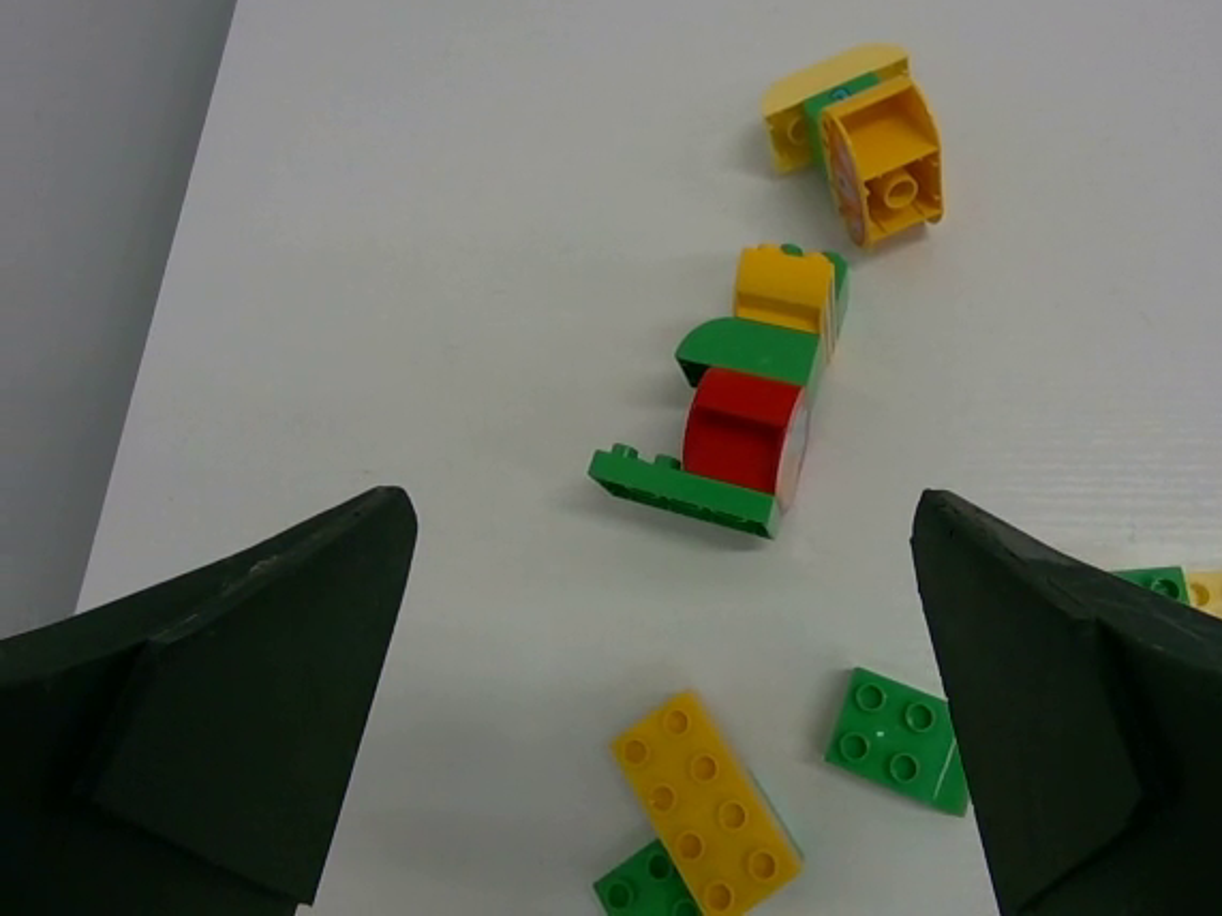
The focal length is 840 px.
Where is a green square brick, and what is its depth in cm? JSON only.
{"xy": [891, 735], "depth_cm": 26.4}
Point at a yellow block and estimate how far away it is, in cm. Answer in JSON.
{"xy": [730, 846], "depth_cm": 25.3}
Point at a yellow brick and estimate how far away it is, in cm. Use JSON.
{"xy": [782, 103], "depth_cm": 33.6}
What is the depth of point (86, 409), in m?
0.43
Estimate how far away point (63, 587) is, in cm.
41.6
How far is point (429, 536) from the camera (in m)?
0.34
